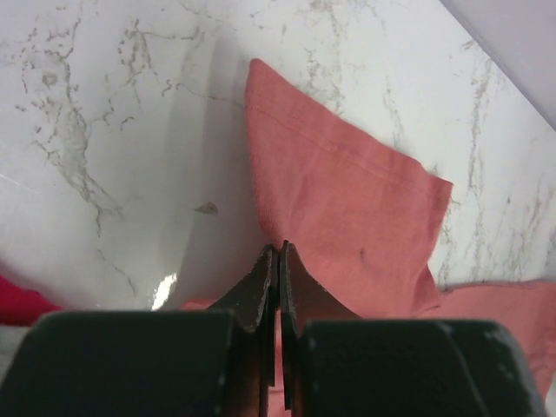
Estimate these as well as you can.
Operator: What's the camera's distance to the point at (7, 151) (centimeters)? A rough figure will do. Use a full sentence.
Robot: The camera sees the point at (7, 151) at a depth of 12 centimeters.
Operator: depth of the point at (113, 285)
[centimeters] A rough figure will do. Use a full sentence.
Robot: The z-distance from the camera to the point at (113, 285) is 14 centimeters.
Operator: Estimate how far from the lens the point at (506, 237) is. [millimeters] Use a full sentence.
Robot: The z-distance from the camera to the point at (506, 237) is 340 millimeters.
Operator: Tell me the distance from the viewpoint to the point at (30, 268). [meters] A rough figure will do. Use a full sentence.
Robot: The camera sees the point at (30, 268) at a depth of 0.13 meters.
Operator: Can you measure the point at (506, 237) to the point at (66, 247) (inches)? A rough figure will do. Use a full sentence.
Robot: The vector from the point at (506, 237) to the point at (66, 247) has a length of 15 inches.
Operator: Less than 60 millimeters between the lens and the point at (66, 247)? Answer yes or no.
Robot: no
